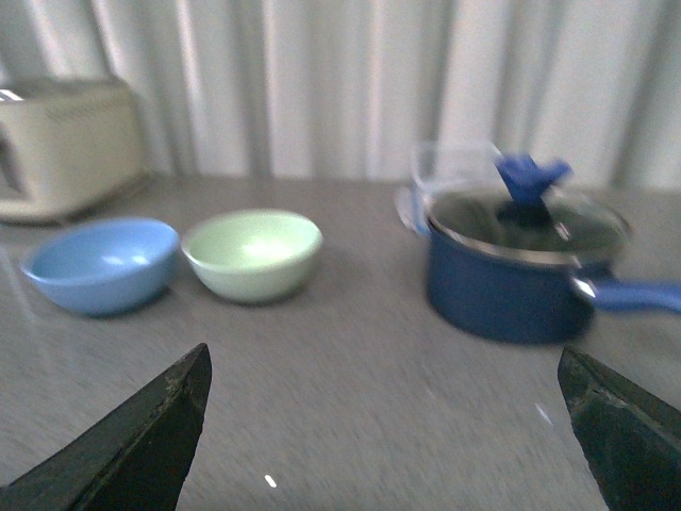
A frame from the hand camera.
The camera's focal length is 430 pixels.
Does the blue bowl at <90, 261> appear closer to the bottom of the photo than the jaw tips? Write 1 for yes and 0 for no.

0.

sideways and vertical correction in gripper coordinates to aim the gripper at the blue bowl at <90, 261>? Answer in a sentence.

The alignment correction needed for the blue bowl at <90, 261> in the end effector's frame is 277 mm left and 157 mm down.

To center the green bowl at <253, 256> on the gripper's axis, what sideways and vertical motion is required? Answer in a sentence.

The in-plane displacement from the gripper axis to the green bowl at <253, 256> amounts to 109 mm left and 168 mm down.

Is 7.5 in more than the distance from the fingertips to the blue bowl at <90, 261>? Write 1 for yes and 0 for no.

0

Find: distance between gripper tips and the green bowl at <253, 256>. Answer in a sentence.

Right now, the green bowl at <253, 256> is 399 mm from the gripper tips.

